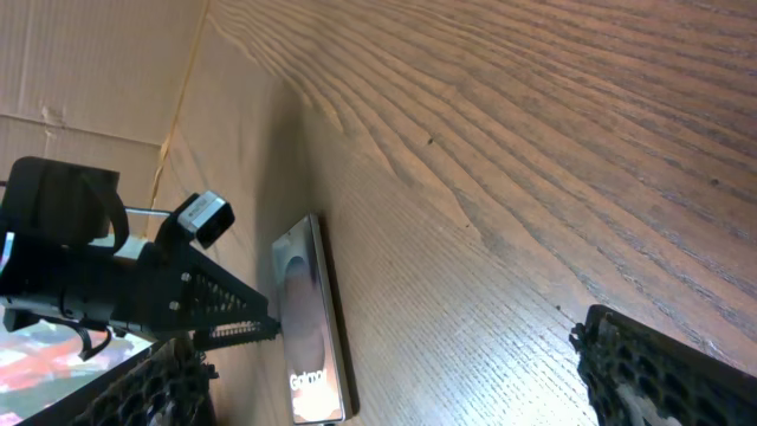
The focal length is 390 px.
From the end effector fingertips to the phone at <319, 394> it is 22.5 centimeters.
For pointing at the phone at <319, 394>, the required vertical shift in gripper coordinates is down.
